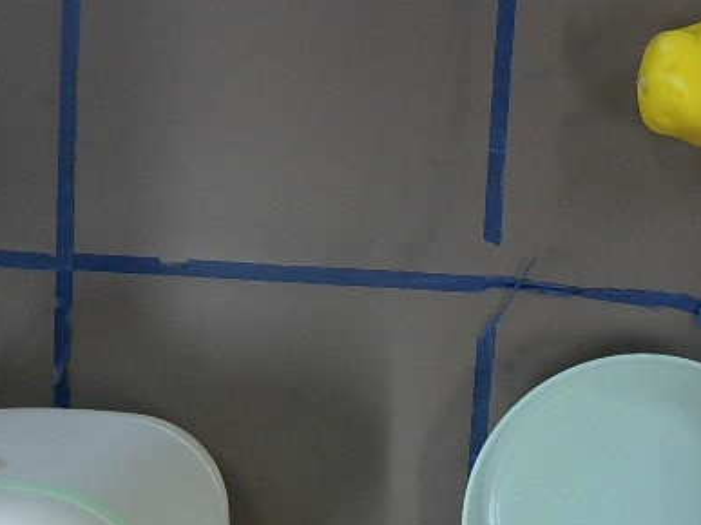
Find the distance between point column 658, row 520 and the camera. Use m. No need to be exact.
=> 0.46 m
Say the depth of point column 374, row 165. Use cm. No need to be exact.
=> 47 cm
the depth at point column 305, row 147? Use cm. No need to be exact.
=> 48 cm
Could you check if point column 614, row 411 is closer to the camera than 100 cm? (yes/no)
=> Yes
